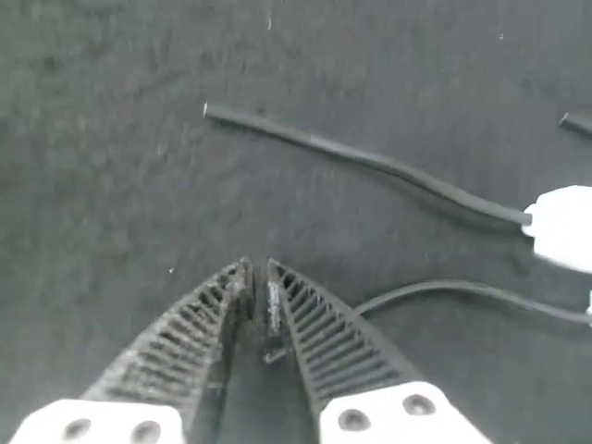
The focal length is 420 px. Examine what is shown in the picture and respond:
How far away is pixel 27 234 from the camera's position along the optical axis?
0.135m

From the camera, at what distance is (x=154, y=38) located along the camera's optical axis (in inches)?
6.20

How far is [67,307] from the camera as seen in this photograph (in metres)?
0.132

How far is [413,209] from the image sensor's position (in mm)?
161

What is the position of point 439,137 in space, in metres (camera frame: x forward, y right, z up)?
(0.170, 0.060, 0.032)

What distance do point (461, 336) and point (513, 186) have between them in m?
0.065

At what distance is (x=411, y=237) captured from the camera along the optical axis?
158mm

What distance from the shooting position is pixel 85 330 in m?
0.131

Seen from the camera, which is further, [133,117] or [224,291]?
[133,117]

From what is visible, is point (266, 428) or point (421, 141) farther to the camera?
point (421, 141)

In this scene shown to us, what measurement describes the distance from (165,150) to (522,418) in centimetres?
15.9

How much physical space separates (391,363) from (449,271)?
0.264 feet

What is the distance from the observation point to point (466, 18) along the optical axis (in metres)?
0.185

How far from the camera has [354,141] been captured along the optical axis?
0.162 meters

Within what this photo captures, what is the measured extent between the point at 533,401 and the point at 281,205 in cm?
11.5

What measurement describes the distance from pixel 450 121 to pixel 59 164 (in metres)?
0.147

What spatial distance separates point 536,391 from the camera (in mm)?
153

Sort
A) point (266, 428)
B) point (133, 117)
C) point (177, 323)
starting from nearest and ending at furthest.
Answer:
point (177, 323) → point (266, 428) → point (133, 117)

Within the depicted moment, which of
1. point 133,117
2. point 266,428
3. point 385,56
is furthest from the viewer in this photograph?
point 385,56

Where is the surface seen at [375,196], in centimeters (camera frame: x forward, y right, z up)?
(15.9, 3.2, 0.7)

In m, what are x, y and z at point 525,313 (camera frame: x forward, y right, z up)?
(0.159, 0.089, -0.037)

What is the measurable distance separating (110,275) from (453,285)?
0.393ft

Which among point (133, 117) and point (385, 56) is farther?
point (385, 56)
